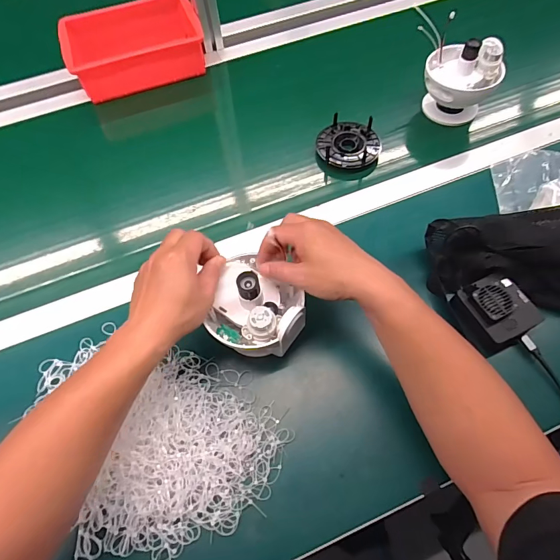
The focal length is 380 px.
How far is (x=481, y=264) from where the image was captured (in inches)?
18.27

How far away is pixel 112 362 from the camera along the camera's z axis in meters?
0.333

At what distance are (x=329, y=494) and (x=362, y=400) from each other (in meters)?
0.103

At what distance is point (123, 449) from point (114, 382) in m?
0.113

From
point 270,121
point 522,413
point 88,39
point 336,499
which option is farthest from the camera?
point 270,121

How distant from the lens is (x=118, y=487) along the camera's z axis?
38.7 cm

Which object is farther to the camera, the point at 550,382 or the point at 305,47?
the point at 305,47

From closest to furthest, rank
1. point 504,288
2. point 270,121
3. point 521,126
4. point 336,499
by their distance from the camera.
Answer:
point 336,499 → point 504,288 → point 521,126 → point 270,121

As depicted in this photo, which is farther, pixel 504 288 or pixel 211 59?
pixel 211 59

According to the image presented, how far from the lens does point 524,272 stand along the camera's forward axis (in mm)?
461

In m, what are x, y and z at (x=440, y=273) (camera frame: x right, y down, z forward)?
(0.203, -0.008, 0.479)

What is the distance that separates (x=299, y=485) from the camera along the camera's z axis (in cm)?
40.2

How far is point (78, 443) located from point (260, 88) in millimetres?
797

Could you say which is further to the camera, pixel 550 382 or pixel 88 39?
pixel 88 39

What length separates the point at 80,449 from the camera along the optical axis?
0.998ft

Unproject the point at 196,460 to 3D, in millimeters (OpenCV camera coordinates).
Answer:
(-88, 191, 399)

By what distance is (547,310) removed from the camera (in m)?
0.478

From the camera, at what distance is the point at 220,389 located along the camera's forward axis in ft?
1.462

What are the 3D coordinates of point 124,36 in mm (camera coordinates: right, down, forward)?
(-303, -473, 734)

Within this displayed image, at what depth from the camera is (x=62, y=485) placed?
0.966 ft

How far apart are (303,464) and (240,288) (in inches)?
7.98

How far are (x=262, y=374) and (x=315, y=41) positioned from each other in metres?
0.695

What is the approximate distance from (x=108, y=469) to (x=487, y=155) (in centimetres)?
70.7
